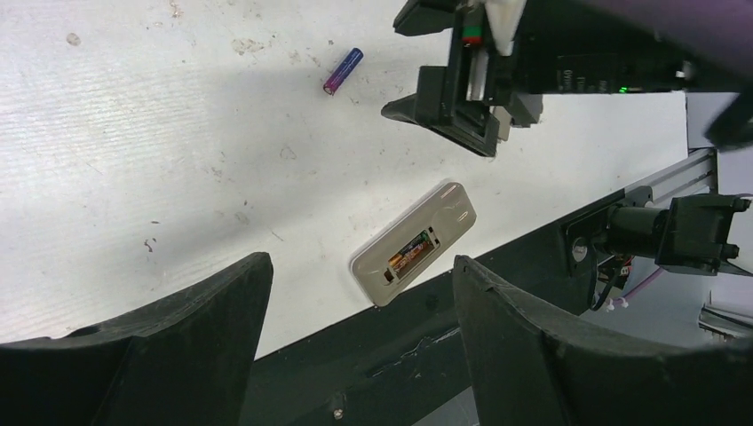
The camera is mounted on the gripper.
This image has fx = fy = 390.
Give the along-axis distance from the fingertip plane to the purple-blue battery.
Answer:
around 21 centimetres
